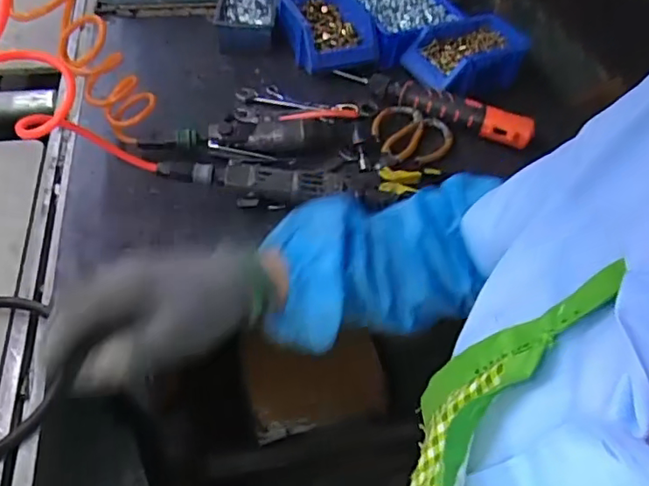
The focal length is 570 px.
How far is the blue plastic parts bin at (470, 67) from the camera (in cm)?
84.4
